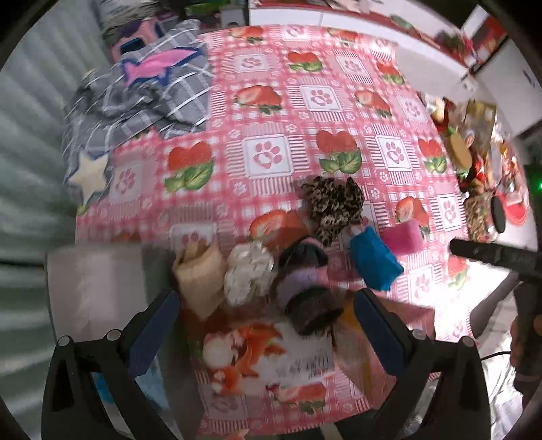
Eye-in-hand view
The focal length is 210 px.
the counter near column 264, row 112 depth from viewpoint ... 31.6 cm
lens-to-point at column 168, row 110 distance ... 26.4 cm
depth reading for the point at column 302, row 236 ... 28.5 cm
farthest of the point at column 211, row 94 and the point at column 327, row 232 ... the point at column 211, row 94
